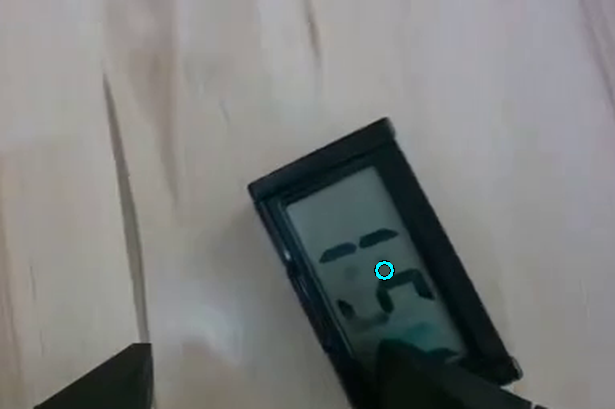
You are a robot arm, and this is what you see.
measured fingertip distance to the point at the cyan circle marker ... 3.1 centimetres.
